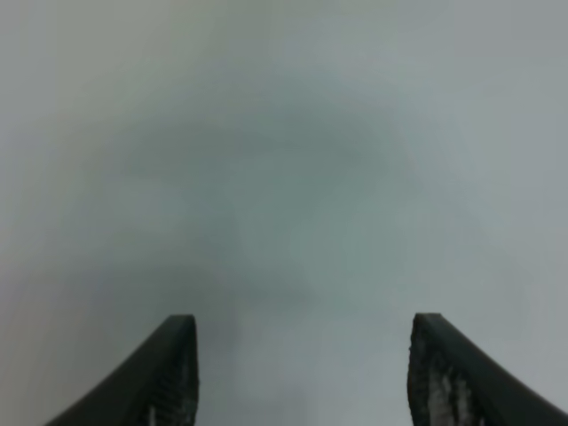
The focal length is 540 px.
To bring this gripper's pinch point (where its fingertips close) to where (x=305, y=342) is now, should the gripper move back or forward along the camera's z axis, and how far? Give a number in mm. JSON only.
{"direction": "forward", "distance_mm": 145}

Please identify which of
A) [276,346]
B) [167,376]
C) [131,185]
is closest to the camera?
[167,376]

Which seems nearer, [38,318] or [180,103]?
[38,318]

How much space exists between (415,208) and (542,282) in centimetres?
7.3

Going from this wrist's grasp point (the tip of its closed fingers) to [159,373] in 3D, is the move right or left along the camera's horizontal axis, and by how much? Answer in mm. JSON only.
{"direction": "left", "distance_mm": 24}

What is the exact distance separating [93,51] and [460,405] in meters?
0.318

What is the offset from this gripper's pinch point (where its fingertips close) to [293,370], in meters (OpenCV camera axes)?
(0.001, 0.045, 0.139)

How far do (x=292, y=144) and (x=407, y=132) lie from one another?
0.068 metres

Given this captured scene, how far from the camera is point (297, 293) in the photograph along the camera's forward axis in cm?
27.5

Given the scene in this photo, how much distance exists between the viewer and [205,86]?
0.328m

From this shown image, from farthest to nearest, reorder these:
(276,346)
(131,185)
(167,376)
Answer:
(131,185) → (276,346) → (167,376)

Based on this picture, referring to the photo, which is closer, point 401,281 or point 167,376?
point 167,376

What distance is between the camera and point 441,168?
1.001ft

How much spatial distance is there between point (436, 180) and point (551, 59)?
0.386 ft

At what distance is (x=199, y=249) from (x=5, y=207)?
108 millimetres

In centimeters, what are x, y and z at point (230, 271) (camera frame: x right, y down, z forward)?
(-2.9, 3.0, 28.0)

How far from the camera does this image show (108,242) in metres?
0.285

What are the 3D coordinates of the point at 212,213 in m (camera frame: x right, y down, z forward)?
(-0.040, 0.000, 0.293)

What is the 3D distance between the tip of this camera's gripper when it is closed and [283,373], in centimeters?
14.6

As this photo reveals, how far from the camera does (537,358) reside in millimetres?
262

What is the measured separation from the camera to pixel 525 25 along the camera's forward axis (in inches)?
13.76

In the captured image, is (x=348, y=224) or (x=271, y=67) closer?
(x=348, y=224)

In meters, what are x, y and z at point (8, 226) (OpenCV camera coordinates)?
(-0.147, 0.007, 0.289)

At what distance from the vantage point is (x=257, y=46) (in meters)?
0.342

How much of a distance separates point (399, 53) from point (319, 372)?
201 millimetres

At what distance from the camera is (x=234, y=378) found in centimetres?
25.8

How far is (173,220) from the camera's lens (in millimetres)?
291
